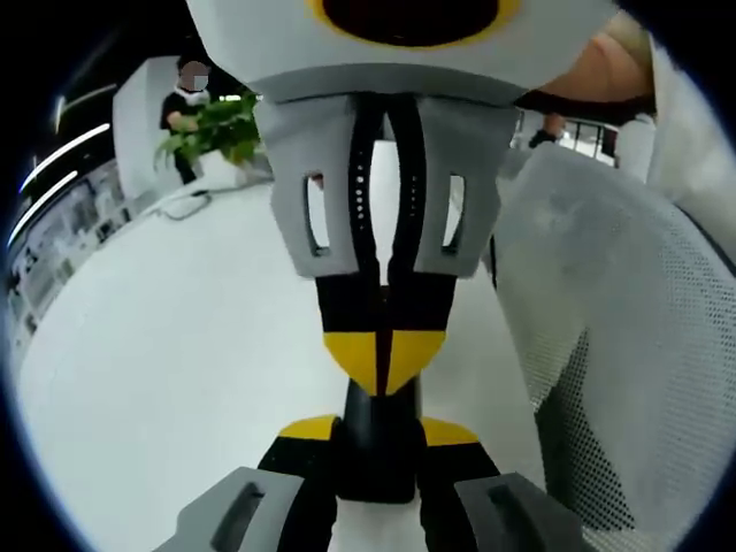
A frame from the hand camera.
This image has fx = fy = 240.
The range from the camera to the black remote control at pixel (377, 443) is 9.7cm.
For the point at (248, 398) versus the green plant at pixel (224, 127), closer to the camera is the point at (248, 398).
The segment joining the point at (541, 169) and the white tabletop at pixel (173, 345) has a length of 41.9cm.
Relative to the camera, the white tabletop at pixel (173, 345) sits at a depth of 17.1cm.
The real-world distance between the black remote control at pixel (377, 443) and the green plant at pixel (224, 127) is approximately 74.5cm.
